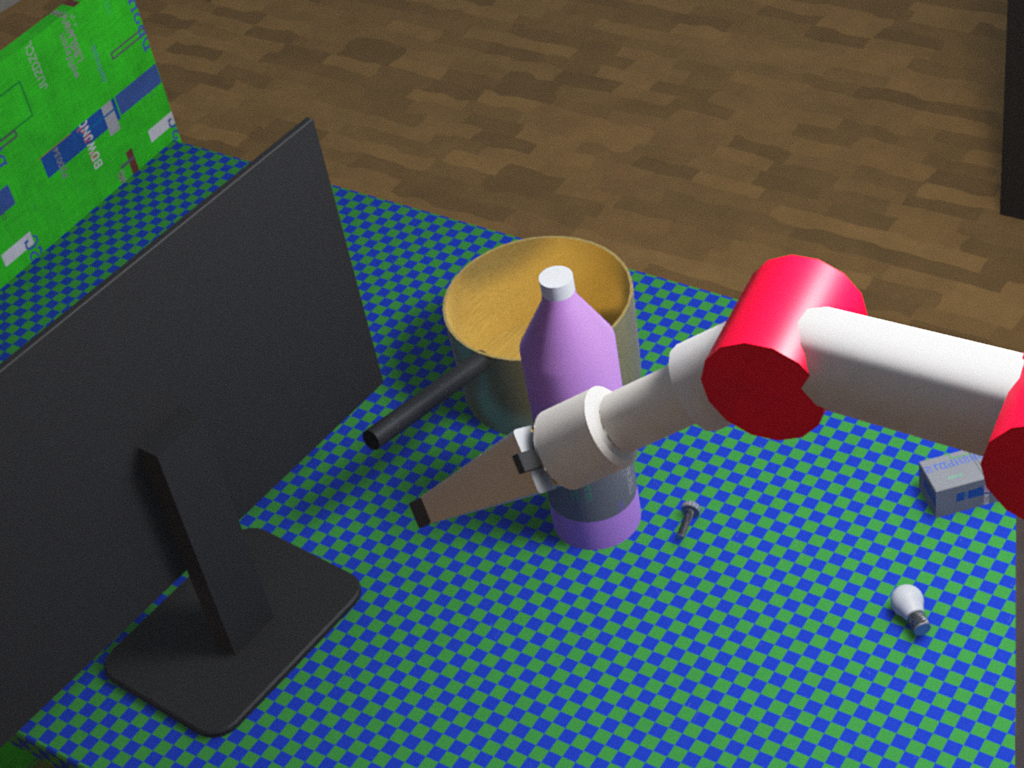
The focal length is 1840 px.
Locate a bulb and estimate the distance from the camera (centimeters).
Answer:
[910,608], 165.4 centimeters

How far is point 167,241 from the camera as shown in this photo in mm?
1533

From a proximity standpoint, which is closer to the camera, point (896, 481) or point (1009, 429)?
point (1009, 429)

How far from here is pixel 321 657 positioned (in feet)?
5.729

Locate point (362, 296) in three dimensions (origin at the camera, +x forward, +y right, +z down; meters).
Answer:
(2.140, -0.174, -0.102)

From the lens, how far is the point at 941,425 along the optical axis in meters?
1.058

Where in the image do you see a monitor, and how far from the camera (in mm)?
(182, 454), 1595 mm

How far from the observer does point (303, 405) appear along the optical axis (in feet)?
5.748

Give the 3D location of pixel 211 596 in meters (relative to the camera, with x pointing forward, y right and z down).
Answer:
(1.693, -0.277, 0.196)

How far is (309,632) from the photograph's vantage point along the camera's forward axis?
1.758 metres

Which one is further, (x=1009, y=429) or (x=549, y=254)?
(x=549, y=254)

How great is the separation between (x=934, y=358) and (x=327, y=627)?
0.851 metres

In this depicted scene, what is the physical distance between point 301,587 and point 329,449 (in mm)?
202

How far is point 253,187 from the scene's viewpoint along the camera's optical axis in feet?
5.237

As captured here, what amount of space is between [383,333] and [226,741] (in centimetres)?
56.5

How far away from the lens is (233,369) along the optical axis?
1.653 meters

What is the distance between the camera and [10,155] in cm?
221.0

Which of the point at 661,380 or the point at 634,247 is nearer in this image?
the point at 661,380

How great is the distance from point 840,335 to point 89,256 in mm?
1373
